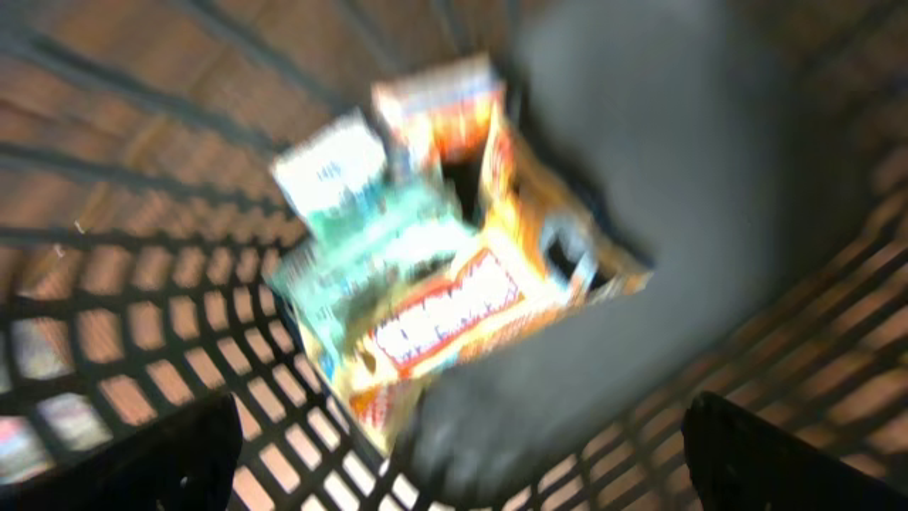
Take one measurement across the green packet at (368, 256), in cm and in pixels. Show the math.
Physical size ≈ 12.0 cm
Edges: (300, 319), (441, 190)
Size in pixels = √((441 − 300)² + (319 − 190)²) = 191 px
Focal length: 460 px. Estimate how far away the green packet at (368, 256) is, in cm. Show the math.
Distance from the camera = focal length × physical size / size in pixels = 460 × 12.0 / 191 = 28.9 cm
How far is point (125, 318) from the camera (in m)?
0.232
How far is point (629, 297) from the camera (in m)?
0.316
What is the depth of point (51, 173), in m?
0.155
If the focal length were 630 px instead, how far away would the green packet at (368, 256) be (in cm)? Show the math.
Distance from the camera = focal length × physical size / size in pixels = 630 × 12.0 / 191 = 39.6 cm
